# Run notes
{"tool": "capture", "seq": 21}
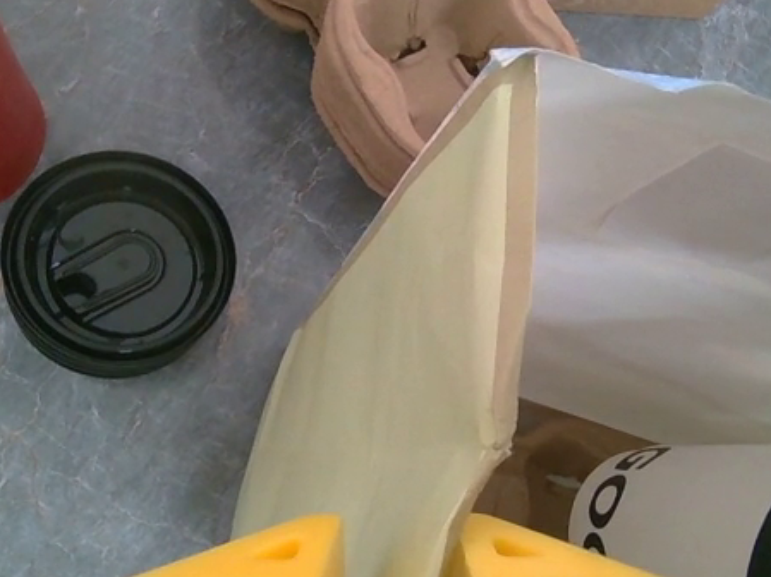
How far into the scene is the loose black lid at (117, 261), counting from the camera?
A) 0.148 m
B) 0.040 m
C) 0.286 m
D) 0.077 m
C) 0.286 m
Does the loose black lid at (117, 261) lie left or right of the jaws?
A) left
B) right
A) left
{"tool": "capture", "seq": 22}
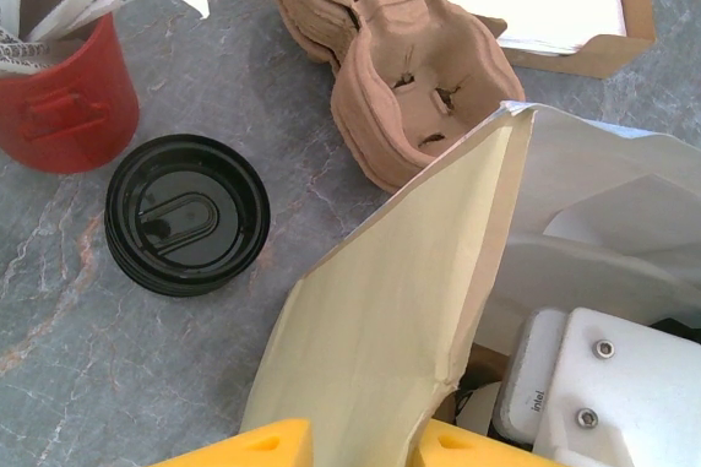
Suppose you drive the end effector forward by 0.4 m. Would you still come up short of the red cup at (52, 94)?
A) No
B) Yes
A) No
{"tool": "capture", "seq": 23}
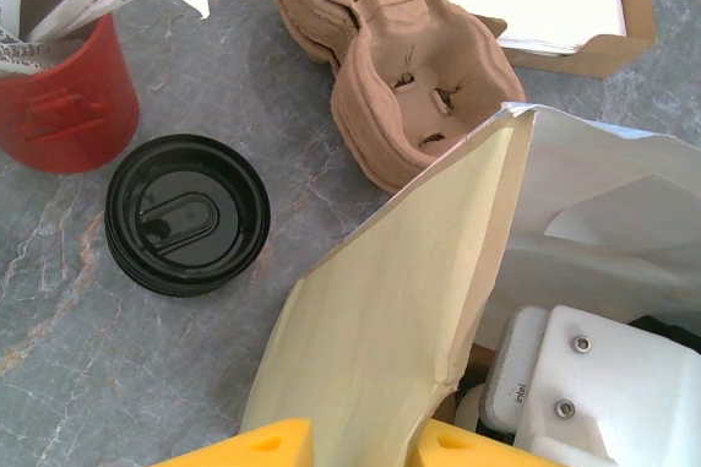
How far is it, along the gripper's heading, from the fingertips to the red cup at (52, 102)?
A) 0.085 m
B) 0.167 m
B) 0.167 m
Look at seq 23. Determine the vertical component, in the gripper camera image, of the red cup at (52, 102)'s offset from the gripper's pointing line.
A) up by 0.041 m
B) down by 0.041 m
A) up by 0.041 m
